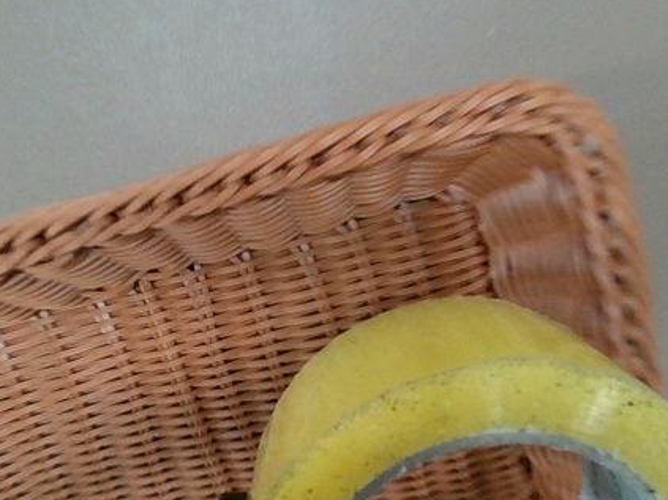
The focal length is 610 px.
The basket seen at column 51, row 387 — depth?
24.7cm.
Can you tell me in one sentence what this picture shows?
A roll of yellow tape sits in a woven, orange-brown basket on a plain grey surface.
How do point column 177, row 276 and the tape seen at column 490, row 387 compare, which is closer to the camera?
The tape seen at column 490, row 387.
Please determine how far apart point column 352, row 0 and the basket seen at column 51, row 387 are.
19.4cm.
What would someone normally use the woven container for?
Holding or storing small items
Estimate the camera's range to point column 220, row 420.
25.6cm.
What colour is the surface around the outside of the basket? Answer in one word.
Grey
